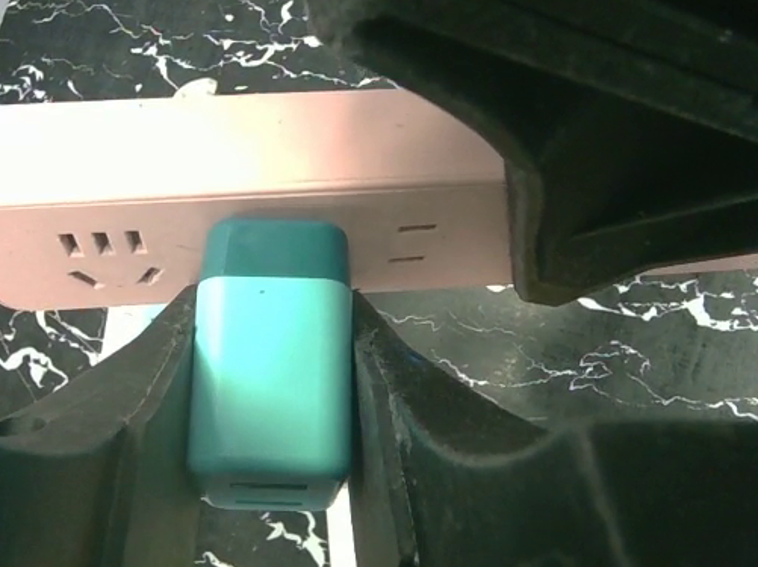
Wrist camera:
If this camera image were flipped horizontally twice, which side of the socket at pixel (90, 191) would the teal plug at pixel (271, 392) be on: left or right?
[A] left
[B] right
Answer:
B
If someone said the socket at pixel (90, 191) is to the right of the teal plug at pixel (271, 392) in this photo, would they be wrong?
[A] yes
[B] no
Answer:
A
